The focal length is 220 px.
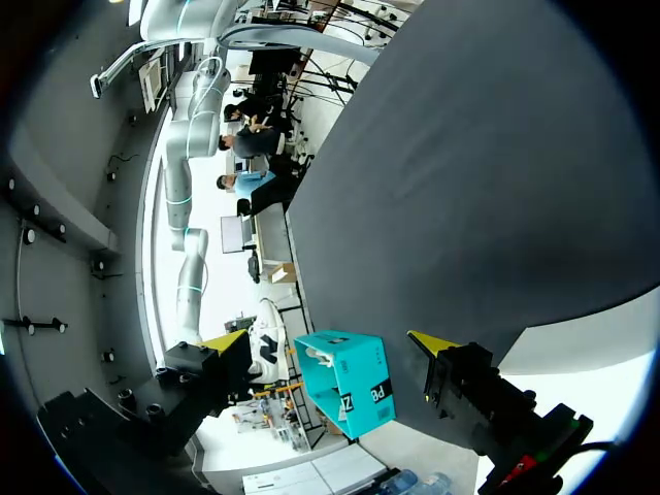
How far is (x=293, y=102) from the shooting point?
291.4 centimetres

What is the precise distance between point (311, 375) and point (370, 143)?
2.916ft

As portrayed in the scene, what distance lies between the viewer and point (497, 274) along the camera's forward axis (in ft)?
0.862

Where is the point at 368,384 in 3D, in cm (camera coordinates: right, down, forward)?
(11.0, 35.5, 50.6)

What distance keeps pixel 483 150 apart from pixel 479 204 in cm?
9.1

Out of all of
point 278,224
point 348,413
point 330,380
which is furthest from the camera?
point 278,224

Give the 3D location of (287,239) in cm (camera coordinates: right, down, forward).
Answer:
(-71.4, -22.7, 377.7)

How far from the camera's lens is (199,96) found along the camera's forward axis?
0.484 m

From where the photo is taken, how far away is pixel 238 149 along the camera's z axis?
2493 millimetres

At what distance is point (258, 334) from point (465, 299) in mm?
583

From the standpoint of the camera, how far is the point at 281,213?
386.7cm

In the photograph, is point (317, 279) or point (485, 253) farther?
point (317, 279)

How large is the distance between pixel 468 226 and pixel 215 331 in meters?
3.411

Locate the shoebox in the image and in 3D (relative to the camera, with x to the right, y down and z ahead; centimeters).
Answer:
(345, 382), at (4.6, 33.0, 48.5)

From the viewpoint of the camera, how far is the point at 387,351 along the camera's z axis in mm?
541

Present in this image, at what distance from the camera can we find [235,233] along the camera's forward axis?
3.188m

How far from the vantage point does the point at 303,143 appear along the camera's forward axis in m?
2.880

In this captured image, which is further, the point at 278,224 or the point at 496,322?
the point at 278,224
